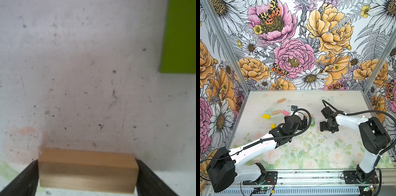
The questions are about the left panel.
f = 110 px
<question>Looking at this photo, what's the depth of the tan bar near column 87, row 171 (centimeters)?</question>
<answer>Close to 7.9 cm.</answer>
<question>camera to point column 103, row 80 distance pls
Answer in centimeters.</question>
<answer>It's roughly 8.1 cm from the lens.</answer>
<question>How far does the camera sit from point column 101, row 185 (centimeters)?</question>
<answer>It's 8.2 cm away.</answer>
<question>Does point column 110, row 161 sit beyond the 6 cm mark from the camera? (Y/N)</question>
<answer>Y</answer>
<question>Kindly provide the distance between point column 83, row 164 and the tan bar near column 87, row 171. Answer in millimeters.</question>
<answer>Approximately 6 mm.</answer>
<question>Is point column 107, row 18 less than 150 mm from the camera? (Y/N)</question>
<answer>Y</answer>
